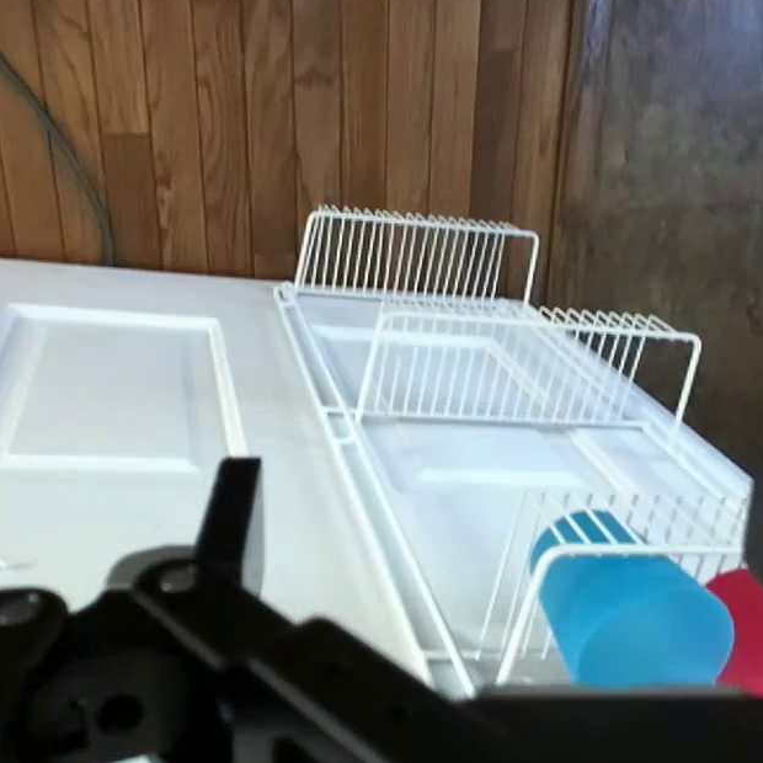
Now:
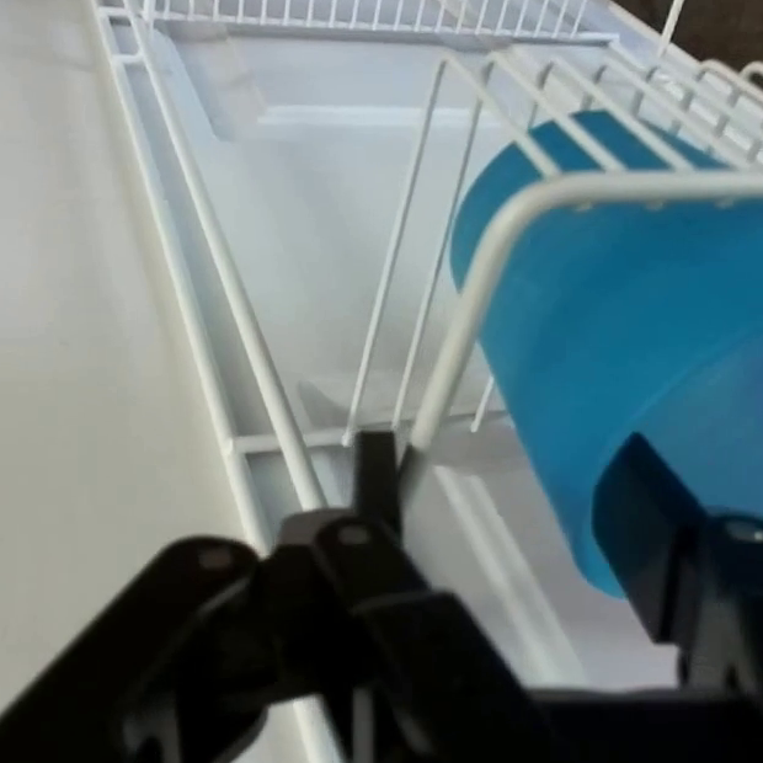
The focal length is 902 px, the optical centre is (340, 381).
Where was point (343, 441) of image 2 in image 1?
[476, 657]
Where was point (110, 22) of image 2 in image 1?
[328, 416]
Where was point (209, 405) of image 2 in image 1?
[407, 635]
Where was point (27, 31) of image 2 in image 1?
[281, 420]
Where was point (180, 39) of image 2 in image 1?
[367, 425]
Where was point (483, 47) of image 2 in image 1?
[559, 428]
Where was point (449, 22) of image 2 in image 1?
[537, 413]
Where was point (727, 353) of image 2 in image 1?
[625, 607]
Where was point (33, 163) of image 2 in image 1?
[300, 504]
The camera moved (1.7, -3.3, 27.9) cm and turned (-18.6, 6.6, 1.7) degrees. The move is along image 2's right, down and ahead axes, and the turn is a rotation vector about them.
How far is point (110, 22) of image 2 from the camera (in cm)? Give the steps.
Same point in image 1: (328, 416)
Lens distortion: small
Without the rotation = (328, 416) rotated by (18.6, -6.6, -1.7) degrees = (216, 117)
Disparity in x = 216 - 110 = 106 px
Pixels from centre = 216 - 340 = -124 px
Depth = (focal length · move right - pixels from centre · move ahead) / disparity = (902 · 1.7 - (-124) · 27.9) / 106 = (1533.4 - (-3459.6)) / 106 = 4993 / 106 = 47.1 cm
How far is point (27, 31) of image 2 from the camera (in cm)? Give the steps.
Same point in image 1: (281, 420)
Lens distortion: small
Without the rotation = (281, 420) rotated by (18.6, -6.6, -1.7) degrees = (167, 122)
Disparity in x = 167 - 27 = 140 px
Pixels from centre = 167 - 340 = -173 px
Depth = (focal length · move right - pixels from centre · move ahead) / disparity = (902 · 1.7 - (-173) · 27.9) / 140 = (1533.4 - (-4826.7)) / 140 = 6360.1 / 140 = 45.4 cm
